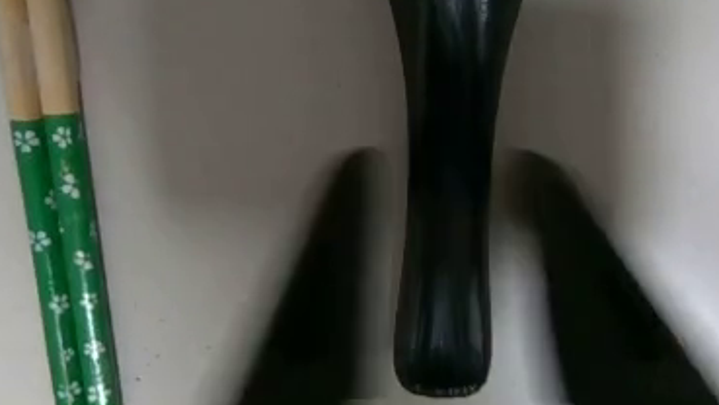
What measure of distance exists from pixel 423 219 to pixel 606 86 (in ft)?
0.15

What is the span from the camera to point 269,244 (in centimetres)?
13.5

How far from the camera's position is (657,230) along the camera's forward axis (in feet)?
0.42

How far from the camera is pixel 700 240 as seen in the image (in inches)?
4.94

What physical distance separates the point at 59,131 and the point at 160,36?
2.8 centimetres

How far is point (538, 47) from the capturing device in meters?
0.12

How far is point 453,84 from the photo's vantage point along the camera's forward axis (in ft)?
0.34

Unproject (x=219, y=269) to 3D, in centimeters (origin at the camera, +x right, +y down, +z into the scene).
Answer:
(-3.0, 1.4, 13.9)

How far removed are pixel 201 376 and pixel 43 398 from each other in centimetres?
3.7

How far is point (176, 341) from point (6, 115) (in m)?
0.06

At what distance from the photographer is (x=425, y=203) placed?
0.11 metres

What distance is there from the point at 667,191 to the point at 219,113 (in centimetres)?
9.1

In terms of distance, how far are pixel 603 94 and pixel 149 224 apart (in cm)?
9.7

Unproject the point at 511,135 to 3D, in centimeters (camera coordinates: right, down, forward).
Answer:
(3.1, -1.4, 12.6)

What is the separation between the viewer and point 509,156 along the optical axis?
12.7 centimetres

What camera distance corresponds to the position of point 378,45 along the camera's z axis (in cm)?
12.1

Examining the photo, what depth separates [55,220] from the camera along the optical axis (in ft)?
0.45

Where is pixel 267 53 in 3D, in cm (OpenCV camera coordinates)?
(-1.7, -2.9, 12.3)
